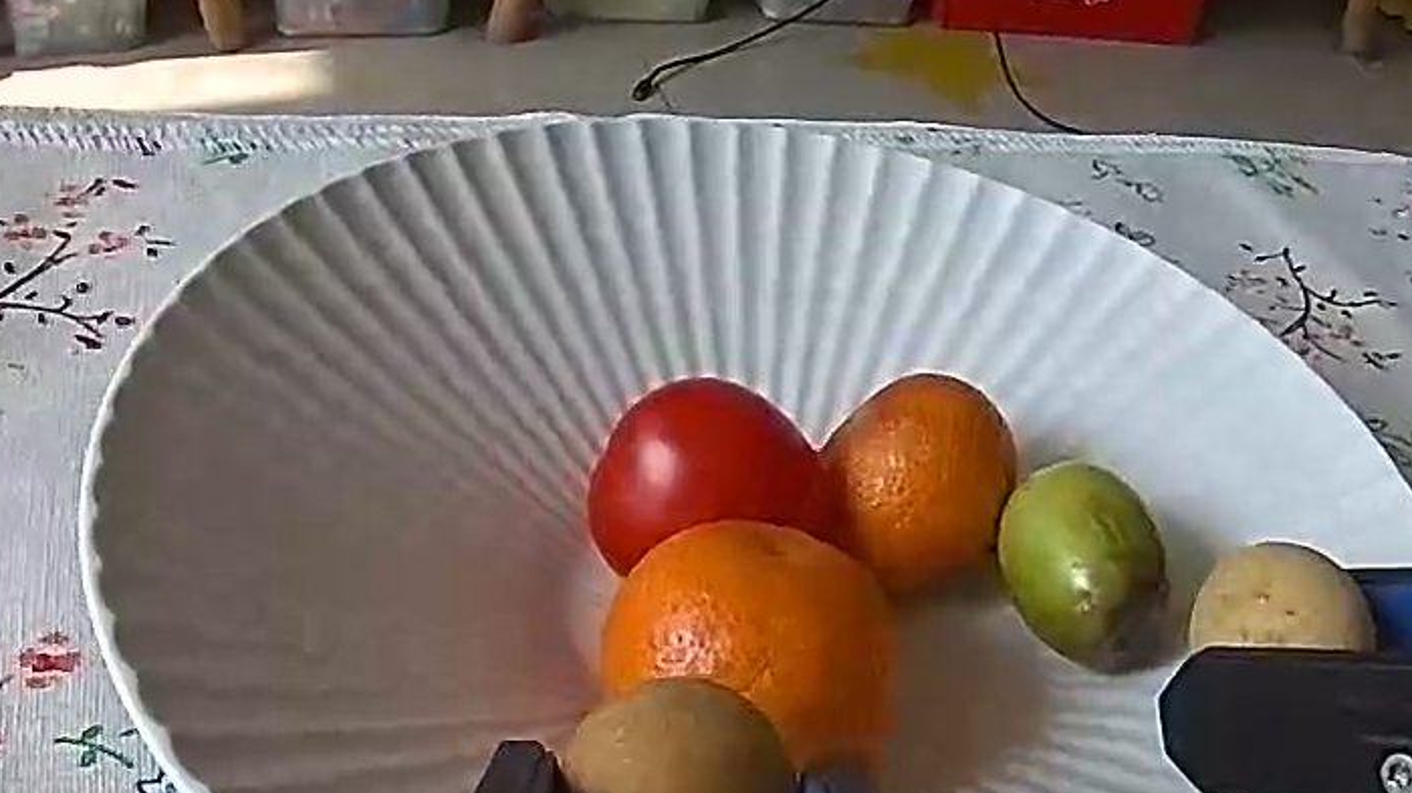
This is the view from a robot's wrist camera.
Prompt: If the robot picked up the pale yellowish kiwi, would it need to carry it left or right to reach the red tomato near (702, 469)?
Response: Left

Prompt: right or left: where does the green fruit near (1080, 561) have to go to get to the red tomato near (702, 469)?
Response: Left

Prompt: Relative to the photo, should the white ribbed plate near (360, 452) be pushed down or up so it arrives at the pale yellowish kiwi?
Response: Down

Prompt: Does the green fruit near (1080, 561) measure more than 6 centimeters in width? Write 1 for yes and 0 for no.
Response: 0

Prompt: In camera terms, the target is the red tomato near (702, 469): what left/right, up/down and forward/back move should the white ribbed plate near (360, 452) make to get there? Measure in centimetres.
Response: Right: 5.3 centimeters / down: 0.2 centimeters / back: 1.0 centimeters

